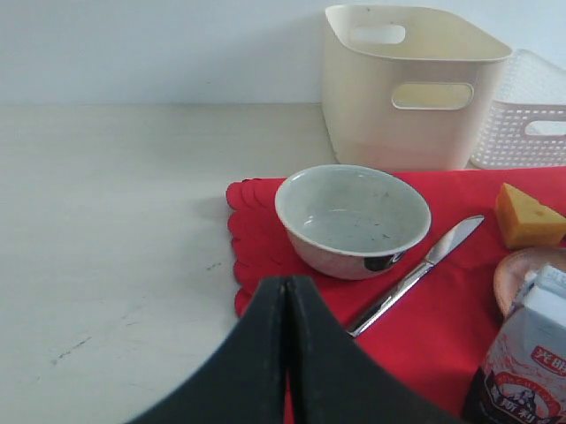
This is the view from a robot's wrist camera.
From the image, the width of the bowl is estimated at 11.2 cm.
